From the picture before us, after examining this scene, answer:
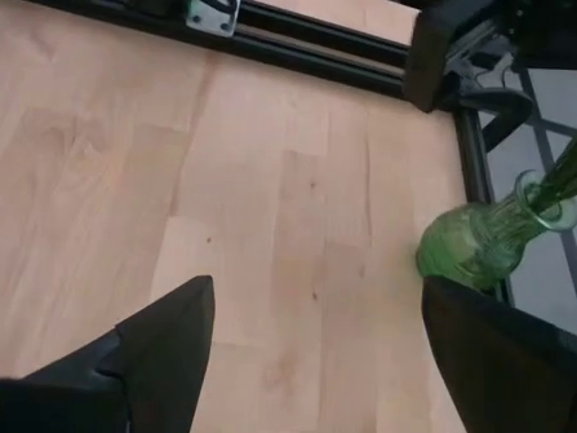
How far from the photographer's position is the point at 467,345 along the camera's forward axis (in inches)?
3.29

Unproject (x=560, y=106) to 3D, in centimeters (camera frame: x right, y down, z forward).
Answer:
(135.3, -54.5, 208.6)

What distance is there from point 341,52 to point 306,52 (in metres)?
0.054

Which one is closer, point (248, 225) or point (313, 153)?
point (248, 225)

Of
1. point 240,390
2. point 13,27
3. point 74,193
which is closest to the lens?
point 240,390

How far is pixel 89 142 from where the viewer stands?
0.362m

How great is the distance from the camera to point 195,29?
17.02 inches

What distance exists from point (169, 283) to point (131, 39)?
26.7cm

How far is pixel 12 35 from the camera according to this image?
0.391 meters

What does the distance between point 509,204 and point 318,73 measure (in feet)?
0.858

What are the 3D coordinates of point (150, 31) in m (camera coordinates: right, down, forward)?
(-0.146, -0.195, 0.437)

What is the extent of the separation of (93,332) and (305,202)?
21.0cm

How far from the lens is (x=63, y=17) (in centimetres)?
41.8

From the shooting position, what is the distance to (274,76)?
1.506 feet

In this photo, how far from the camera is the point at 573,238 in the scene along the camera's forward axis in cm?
168.8

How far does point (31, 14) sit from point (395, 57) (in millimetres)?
398

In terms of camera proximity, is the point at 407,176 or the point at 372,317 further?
the point at 407,176

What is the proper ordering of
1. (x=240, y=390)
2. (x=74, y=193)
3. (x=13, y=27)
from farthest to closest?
(x=13, y=27)
(x=74, y=193)
(x=240, y=390)

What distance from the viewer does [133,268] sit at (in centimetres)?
32.3

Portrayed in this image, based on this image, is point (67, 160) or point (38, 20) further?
point (38, 20)

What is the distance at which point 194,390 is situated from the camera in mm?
90

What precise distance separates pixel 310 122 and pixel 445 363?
37.5cm

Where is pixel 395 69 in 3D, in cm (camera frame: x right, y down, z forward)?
(13.0, -17.9, 50.9)
